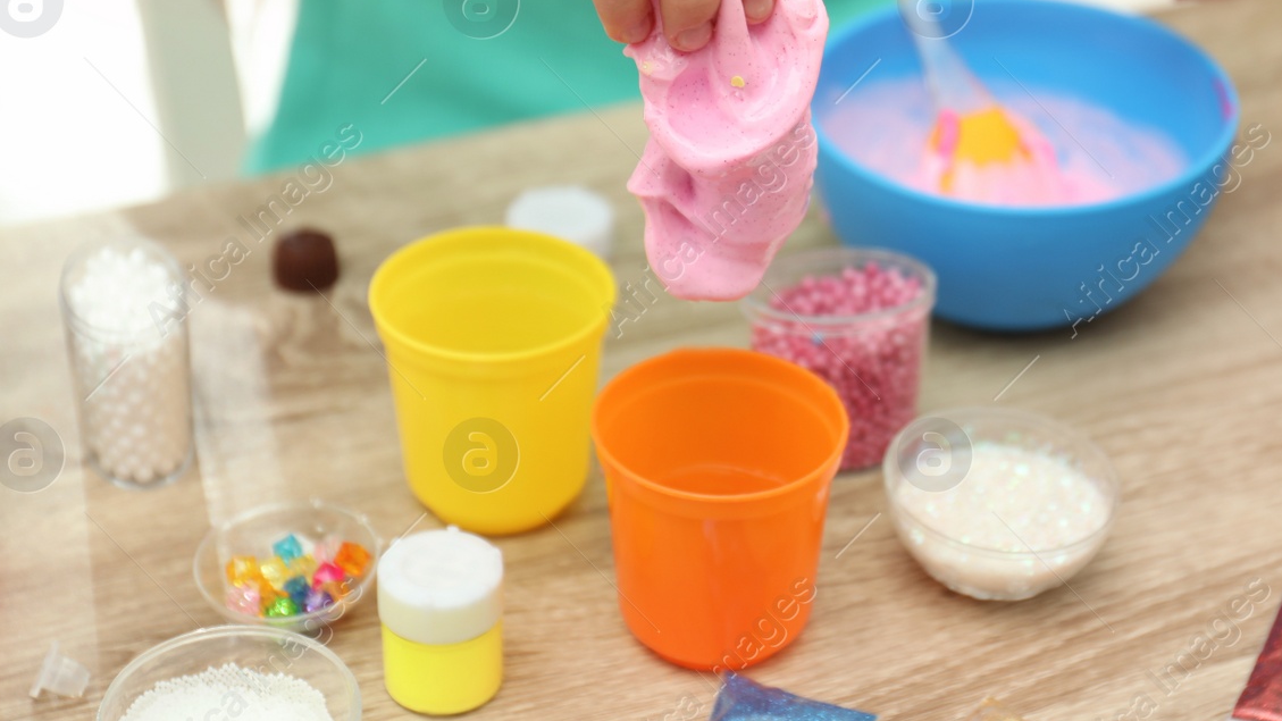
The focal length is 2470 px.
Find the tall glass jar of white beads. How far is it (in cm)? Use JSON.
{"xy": [130, 359], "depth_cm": 80.2}
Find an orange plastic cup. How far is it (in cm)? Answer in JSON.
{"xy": [718, 499], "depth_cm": 73.0}
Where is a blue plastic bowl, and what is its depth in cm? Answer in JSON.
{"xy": [1054, 235], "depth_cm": 85.5}
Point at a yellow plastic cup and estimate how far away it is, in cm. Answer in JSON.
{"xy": [493, 371], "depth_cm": 77.2}
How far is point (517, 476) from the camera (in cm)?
79.4
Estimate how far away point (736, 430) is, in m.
0.797
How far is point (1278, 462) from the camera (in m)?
0.840
